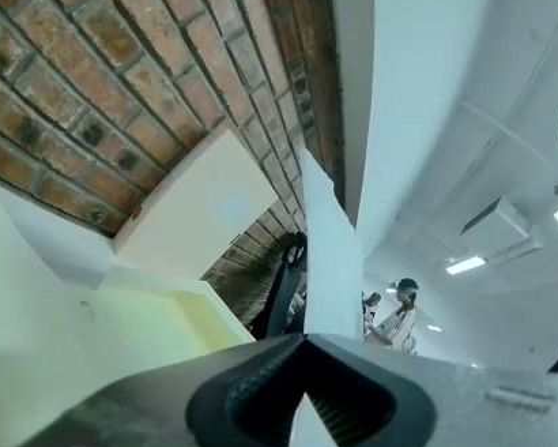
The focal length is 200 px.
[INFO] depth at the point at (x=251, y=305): 121.6 cm
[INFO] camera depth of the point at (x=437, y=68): 60.5 cm
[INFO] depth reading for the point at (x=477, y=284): 273.5 cm
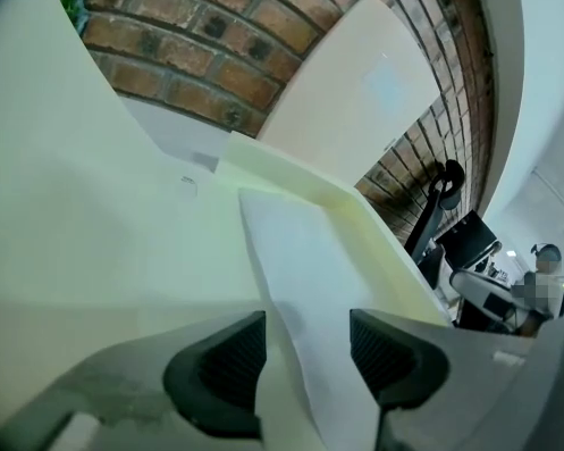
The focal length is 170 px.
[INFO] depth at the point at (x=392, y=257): 18.4 cm
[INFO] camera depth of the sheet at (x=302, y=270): 16.1 cm
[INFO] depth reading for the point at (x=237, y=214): 17.0 cm
